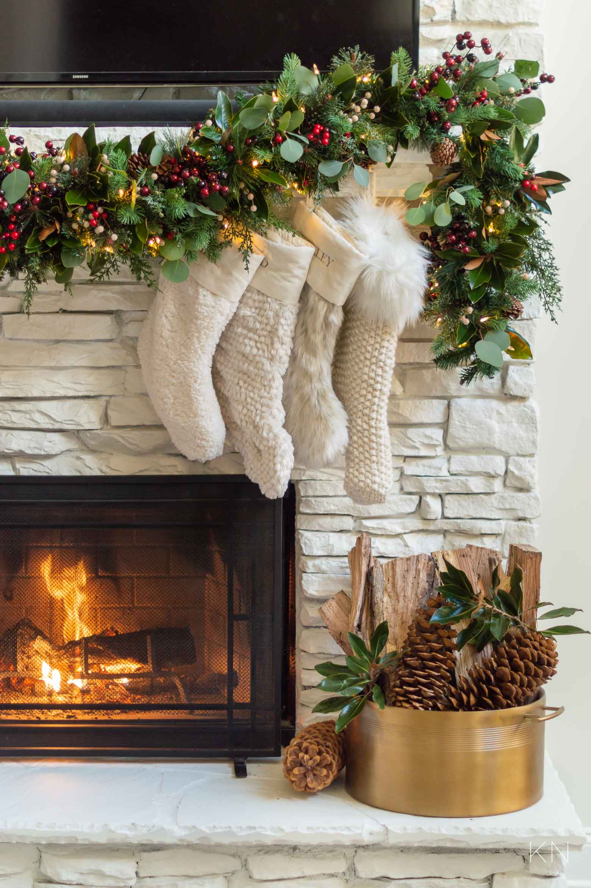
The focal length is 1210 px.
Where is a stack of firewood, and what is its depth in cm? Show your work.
Location: (416, 608)
Endpoints: (336, 640), (538, 576)
Size in the image = sqrt((538 - 336)^2 + (640 - 576)^2) = 212 px
Actual size: about 37.0 cm
Distance from the camera = focal length * actual size / size in the image = 1210 * 37.0 / 212 = 211.2 cm
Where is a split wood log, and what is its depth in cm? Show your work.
Location: (472, 575)
Endpoints: (457, 549), (466, 676)
Size in the image = sqrt((466 - 457)^2 + (676 - 549)^2) = 127 px
Actual size: about 22.5 cm
Distance from the camera = focal length * actual size / size in the image = 1210 * 22.5 / 127 = 214.4 cm
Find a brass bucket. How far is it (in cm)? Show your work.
Location: (448, 759)
Endpoints: (347, 763), (542, 756)
Size in the image = sqrt((542 - 347)^2 + (763 - 756)^2) = 195 px
Actual size: about 32.0 cm
Distance from the camera = focal length * actual size / size in the image = 1210 * 32.0 / 195 = 198.6 cm
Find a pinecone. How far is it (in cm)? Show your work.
Location: (425, 663)
Endpoints: (414, 708), (440, 595)
Size in the image = sqrt((440 - 414)^2 + (708 - 595)^2) = 116 px
Actual size: about 19.2 cm
Distance from the camera = focal length * actual size / size in the image = 1210 * 19.2 / 116 = 200.3 cm
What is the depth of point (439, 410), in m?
2.239
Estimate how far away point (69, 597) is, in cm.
224.3
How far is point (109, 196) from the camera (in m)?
1.960
